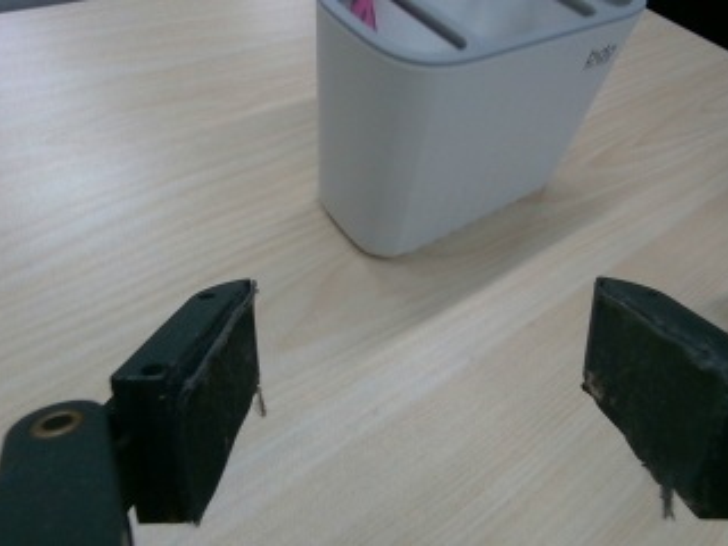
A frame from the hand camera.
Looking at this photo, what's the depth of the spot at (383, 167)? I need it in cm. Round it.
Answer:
21
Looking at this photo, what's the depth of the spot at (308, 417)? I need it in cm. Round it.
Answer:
20
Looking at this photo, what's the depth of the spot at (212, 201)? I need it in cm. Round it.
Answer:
27
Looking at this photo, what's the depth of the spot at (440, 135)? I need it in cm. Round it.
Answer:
20
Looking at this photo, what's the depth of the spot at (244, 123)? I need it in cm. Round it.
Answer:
32
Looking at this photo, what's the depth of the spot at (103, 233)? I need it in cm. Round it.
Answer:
25
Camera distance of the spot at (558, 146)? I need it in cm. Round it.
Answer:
27
